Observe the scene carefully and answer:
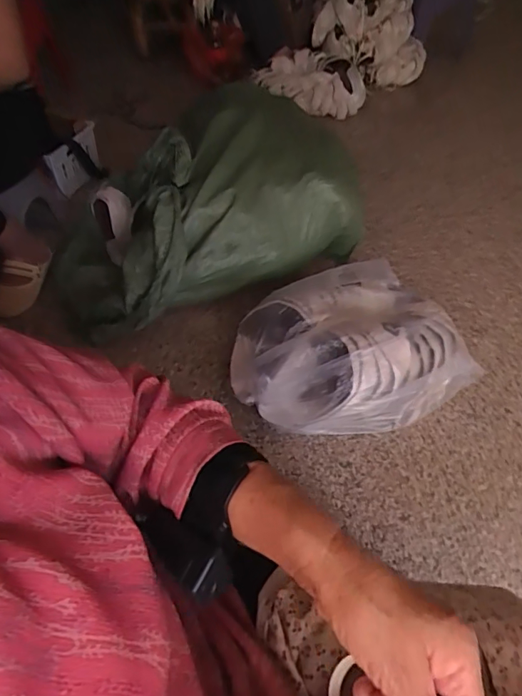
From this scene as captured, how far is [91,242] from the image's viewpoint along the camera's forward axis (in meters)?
1.181

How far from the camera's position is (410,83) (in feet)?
5.620

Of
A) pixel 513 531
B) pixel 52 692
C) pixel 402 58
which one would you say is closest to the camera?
pixel 52 692

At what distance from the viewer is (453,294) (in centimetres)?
121.0

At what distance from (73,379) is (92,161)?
1.233 m

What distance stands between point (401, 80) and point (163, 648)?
194.1cm

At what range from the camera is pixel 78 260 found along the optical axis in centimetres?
111.5

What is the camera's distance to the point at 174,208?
3.172 ft

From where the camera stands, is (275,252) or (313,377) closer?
(313,377)

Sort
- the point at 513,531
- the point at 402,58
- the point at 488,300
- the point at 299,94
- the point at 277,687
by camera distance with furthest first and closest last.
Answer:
the point at 402,58 > the point at 299,94 > the point at 488,300 > the point at 513,531 > the point at 277,687

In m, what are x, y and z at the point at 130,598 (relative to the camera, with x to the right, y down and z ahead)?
(-0.071, 0.136, 0.253)

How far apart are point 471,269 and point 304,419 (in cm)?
71.3

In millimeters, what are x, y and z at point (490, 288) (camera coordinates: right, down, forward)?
(602, -156, 1217)

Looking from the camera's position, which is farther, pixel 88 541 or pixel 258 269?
pixel 258 269

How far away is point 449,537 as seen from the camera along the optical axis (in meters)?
0.822

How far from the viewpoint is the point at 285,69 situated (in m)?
1.394

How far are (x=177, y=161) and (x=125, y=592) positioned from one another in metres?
0.906

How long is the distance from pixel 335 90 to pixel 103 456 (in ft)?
4.779

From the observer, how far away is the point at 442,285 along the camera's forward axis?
48.27 inches

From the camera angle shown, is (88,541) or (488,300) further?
(488,300)

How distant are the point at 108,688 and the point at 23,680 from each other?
4.1cm

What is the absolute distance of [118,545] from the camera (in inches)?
10.55

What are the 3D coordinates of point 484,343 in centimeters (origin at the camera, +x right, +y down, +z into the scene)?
(53.1, -1.1, 110.3)
